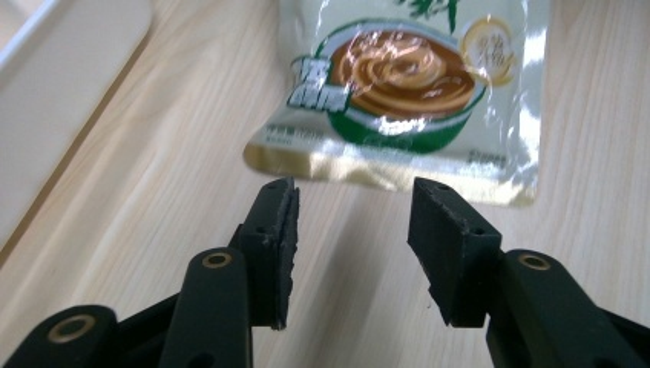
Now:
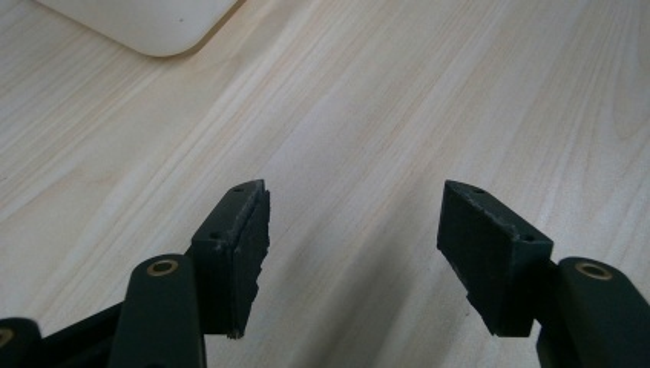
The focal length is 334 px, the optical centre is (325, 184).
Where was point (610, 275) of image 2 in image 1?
on the gripper
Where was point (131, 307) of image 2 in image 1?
on the gripper
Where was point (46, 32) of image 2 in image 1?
out of view
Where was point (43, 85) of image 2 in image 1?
out of view
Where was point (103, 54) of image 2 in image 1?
out of view
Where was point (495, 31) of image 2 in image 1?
[322, 293]
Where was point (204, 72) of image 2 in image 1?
out of view
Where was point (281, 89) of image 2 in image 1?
out of view
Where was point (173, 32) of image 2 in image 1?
out of view
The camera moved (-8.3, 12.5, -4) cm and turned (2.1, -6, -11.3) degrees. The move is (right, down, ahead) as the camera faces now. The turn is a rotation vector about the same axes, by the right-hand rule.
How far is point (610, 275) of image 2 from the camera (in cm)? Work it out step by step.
In image 1: it moves with the camera, so can't triangulate
Estimated depth ≈ 6.3 cm
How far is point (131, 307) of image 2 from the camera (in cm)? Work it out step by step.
In image 1: it moves with the camera, so can't triangulate
Estimated depth ≈ 5.4 cm
